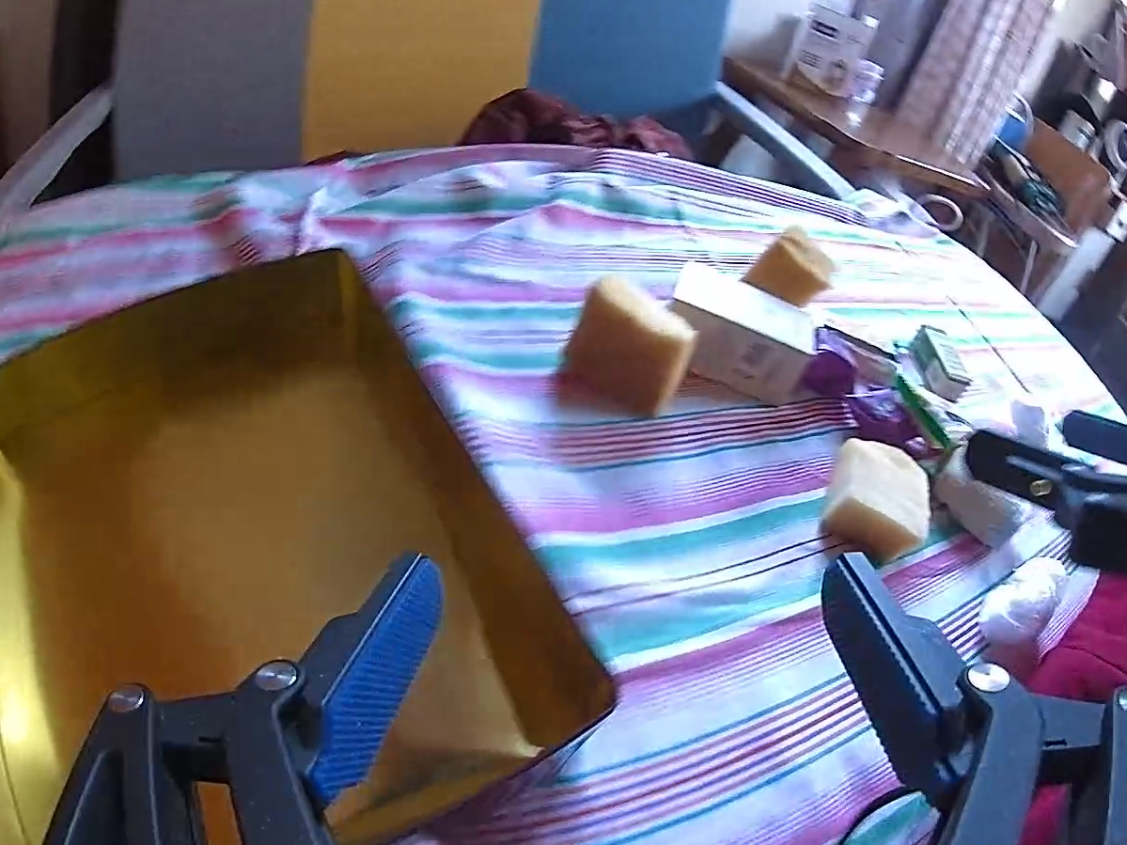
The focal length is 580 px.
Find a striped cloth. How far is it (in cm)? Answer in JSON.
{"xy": [687, 821], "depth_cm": 18.4}
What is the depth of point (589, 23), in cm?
84.2
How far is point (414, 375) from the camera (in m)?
0.24
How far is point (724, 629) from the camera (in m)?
0.25
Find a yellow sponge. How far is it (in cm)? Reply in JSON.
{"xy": [630, 346], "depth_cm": 32.3}
